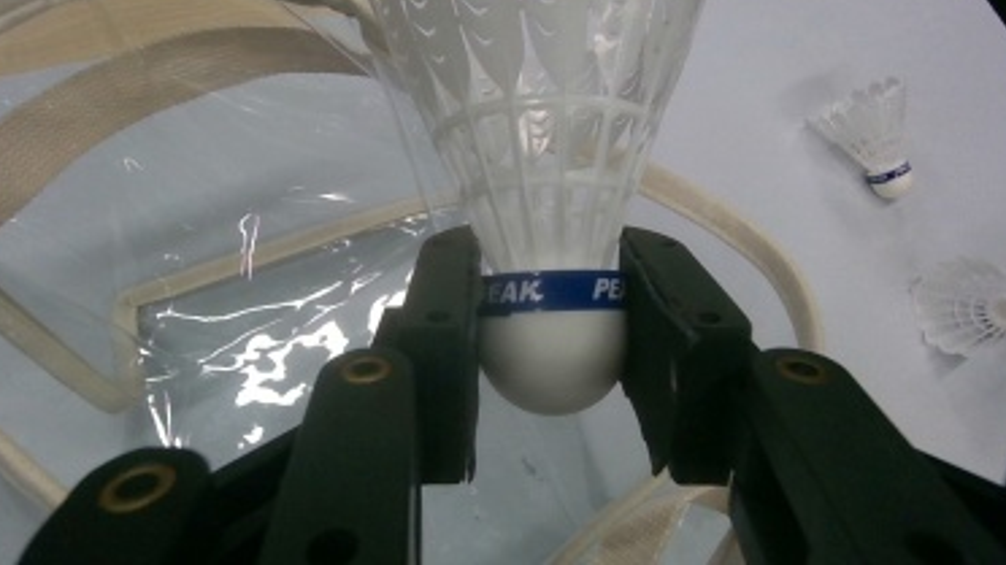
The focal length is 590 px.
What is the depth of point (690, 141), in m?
0.399
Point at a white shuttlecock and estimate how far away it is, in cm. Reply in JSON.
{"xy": [972, 304], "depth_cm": 41.0}
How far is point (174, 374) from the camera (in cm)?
28.8
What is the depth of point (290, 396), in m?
0.296
